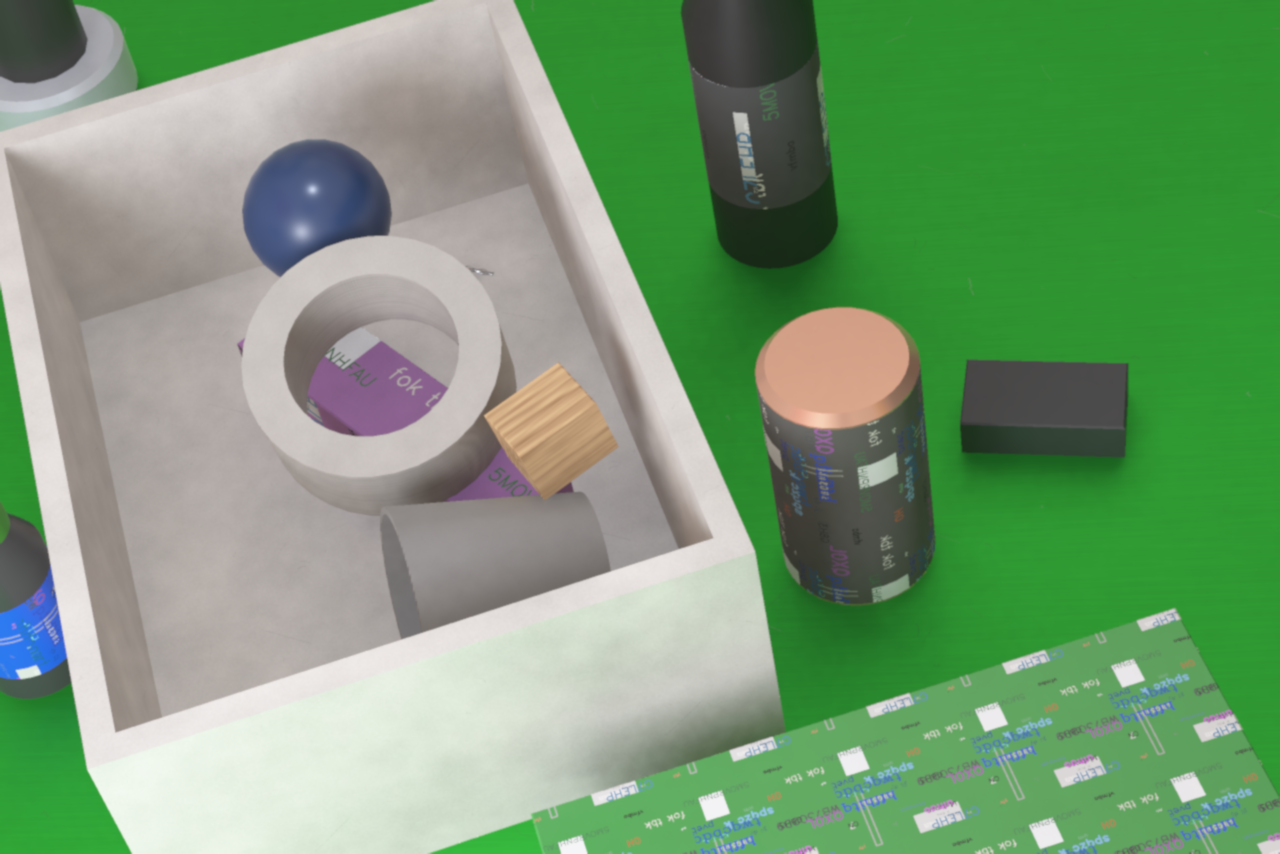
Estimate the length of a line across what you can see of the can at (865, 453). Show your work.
Physical span ≈ 6.4 cm
Opposite edges: (770, 467), (926, 445)
Span in the image = √((926 - 770)² + (467 - 445)²) = 158 px
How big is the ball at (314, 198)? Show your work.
Physical span ≈ 6.5 cm
Opposite edges: (243, 226), (379, 173)
Span in the image = √((379 - 243)² + (226 - 173)²) = 146 px
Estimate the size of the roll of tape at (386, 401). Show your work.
Physical span ≈ 11.9 cm
Opposite edges: (334, 244), (420, 503)
Span in the image = √((420 - 334)² + (503 - 244)²) = 273 px
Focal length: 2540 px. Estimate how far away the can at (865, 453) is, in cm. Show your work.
Depth = focal length · physical span / span in the image = 2540 · 6.4 / 158 = 102.9 cm
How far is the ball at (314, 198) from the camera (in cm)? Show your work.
Depth = focal length · physical span / span in the image = 2540 · 6.5 / 146 = 113.1 cm
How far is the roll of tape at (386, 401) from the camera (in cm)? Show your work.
Depth = focal length · physical span / span in the image = 2540 · 11.9 / 273 = 110.7 cm
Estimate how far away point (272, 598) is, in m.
1.129
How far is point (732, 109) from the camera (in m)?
1.154
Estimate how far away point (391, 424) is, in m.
1.140
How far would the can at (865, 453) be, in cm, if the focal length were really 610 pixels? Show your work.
Depth = focal length · physical span / span in the image = 610 · 6.4 / 158 = 24.7 cm
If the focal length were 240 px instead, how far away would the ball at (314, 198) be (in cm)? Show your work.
Depth = focal length · physical span / span in the image = 240 · 6.5 / 146 = 10.7 cm
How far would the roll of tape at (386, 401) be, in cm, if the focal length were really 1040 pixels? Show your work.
Depth = focal length · physical span / span in the image = 1040 · 11.9 / 273 = 45.3 cm
